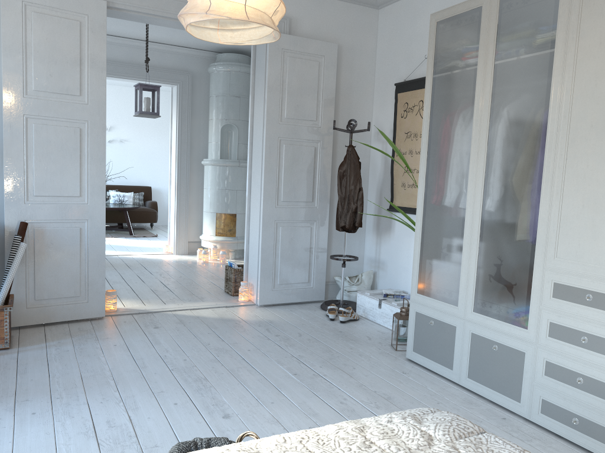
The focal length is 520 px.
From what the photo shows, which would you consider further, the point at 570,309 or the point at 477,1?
the point at 477,1

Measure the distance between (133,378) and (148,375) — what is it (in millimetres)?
89

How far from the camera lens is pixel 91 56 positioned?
3.74 metres

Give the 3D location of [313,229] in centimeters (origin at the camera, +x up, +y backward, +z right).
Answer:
(6, -477, 10)

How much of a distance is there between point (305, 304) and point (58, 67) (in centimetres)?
275

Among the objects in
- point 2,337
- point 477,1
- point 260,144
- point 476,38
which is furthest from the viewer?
point 476,38

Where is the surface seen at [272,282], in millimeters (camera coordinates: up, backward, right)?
(-414, -4630, -269)

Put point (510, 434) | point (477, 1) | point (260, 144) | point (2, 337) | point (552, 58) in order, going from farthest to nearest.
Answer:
point (552, 58) > point (260, 144) > point (2, 337) > point (477, 1) > point (510, 434)

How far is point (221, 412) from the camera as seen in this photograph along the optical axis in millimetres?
2548

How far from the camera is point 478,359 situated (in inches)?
113

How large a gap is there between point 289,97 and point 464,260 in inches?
89.5

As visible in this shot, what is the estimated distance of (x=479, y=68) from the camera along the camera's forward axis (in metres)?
2.85

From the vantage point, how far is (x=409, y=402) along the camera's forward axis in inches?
108

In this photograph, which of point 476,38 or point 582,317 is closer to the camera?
point 582,317

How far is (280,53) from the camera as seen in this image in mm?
4411

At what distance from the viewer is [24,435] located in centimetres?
224

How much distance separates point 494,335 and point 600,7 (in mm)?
1618

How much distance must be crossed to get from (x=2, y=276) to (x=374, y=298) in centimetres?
279

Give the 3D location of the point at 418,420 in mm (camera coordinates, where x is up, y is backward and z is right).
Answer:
(-437, -1240, 273)

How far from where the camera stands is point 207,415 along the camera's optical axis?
2.50 metres

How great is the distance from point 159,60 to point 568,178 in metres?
5.89

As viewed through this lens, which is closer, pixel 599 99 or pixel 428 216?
pixel 599 99

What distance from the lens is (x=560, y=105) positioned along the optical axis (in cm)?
241
